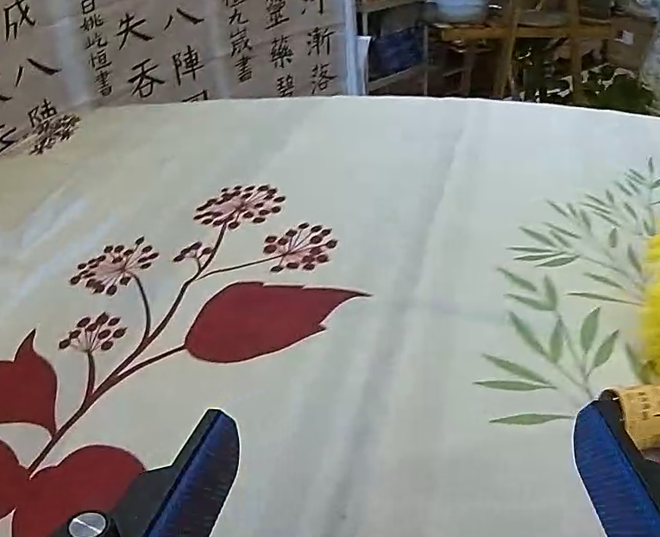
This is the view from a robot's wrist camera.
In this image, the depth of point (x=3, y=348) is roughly 249 mm.
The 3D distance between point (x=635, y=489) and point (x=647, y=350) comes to 137 mm.
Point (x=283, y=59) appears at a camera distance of 1107 mm.
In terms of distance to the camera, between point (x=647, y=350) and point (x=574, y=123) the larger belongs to point (x=574, y=123).
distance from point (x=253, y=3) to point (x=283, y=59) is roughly 153 mm
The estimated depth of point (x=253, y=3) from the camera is 998 mm.
